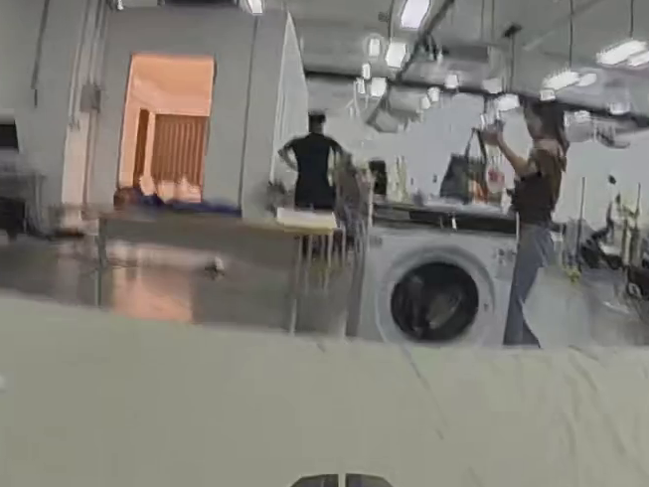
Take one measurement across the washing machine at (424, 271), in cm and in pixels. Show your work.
True size: about 59.3 cm
Edges: (363, 266), (511, 280)
Size in the image = sqrt((511 - 363)^2 + (280 - 266)^2) = 149 px
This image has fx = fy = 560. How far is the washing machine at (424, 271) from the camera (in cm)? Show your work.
Distance = focal length * true size / size in the image = 560 * 59.3 / 149 = 222.9 cm
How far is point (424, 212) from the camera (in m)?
2.118
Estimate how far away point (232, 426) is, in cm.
66.9
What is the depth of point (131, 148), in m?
7.068
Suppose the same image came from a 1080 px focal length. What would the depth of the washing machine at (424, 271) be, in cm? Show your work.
Distance = focal length * true size / size in the image = 1080 * 59.3 / 149 = 429.8 cm
